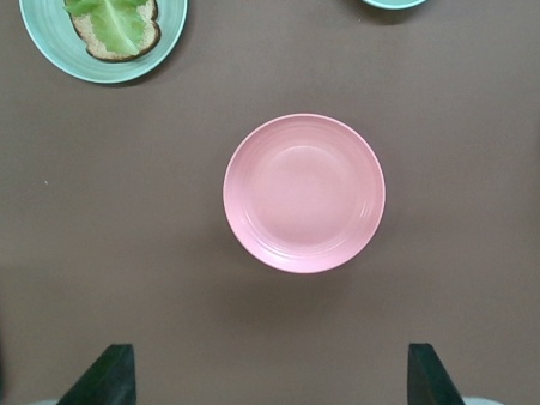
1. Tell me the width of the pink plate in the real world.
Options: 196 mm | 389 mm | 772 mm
196 mm
